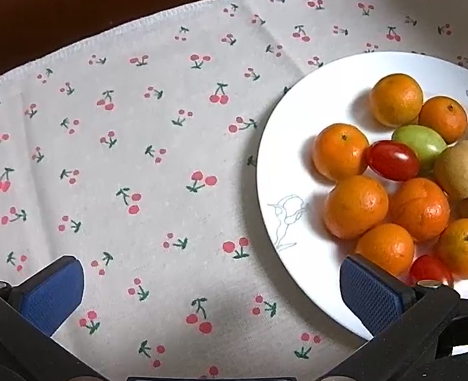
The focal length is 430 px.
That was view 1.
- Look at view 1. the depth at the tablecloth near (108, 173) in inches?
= 10.1
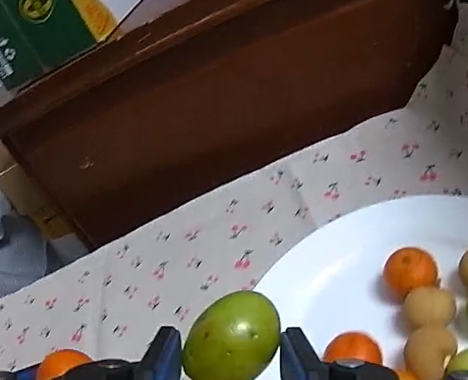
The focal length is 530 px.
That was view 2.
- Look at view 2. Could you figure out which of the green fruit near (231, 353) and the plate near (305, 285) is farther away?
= plate
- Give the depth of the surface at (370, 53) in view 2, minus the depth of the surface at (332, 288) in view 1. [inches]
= 9.0
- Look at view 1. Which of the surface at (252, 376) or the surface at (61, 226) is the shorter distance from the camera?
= surface at (252, 376)
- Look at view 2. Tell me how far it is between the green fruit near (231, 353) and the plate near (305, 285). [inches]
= 7.9
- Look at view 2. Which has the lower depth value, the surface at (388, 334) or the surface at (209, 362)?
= surface at (209, 362)
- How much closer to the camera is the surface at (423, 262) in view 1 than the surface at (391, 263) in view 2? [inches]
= 3.6
